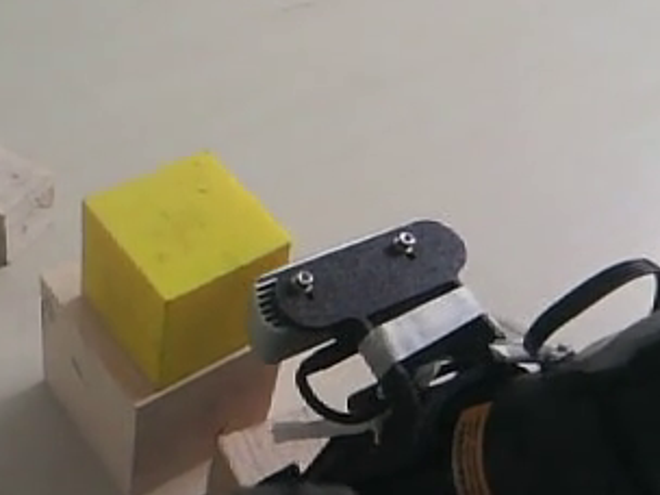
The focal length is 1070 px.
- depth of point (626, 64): 783 mm
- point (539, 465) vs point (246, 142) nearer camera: point (539, 465)
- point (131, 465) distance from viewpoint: 462 mm
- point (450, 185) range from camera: 664 mm
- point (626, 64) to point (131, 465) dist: 494 mm
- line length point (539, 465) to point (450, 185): 371 mm
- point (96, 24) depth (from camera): 715 mm
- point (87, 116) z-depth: 653 mm
